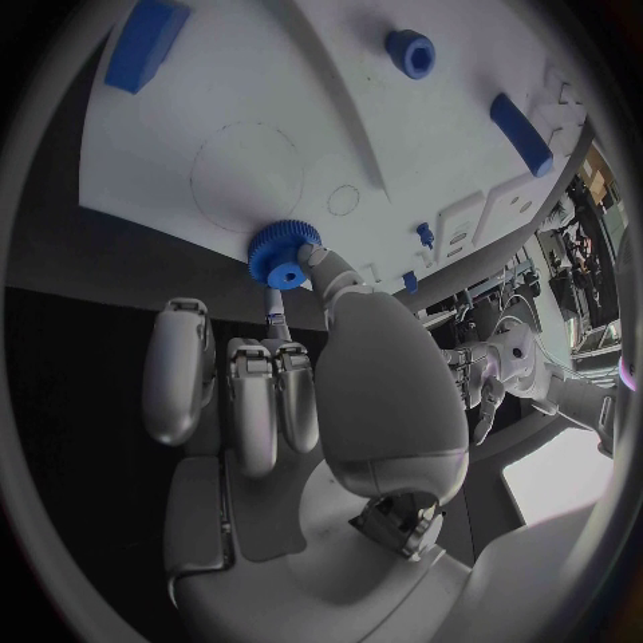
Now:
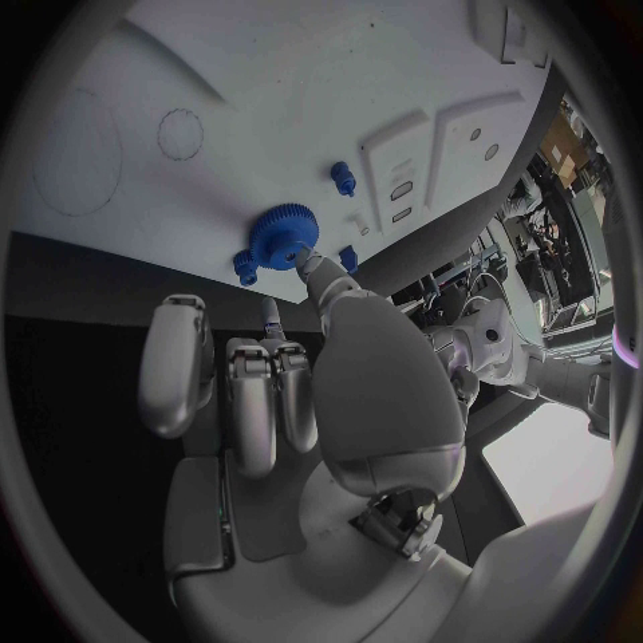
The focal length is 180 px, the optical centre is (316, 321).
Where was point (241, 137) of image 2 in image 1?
[376, 207]
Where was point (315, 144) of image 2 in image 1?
[414, 213]
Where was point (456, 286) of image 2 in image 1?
[489, 299]
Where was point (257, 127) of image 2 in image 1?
[387, 203]
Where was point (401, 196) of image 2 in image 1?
[457, 241]
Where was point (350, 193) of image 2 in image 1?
[430, 248]
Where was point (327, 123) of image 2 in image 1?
[425, 203]
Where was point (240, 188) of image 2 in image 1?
[362, 235]
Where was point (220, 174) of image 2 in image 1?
[354, 226]
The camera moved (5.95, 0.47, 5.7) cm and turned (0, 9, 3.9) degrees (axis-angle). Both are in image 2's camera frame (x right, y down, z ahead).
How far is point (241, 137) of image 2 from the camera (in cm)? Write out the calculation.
Match in image 1: (376, 207)
Lens distortion: too large to triangulate
Depth by eye: about 6.9 cm
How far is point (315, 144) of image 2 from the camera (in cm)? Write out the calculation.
Match in image 1: (414, 213)
Lens distortion: too large to triangulate
Depth by eye: about 8.8 cm
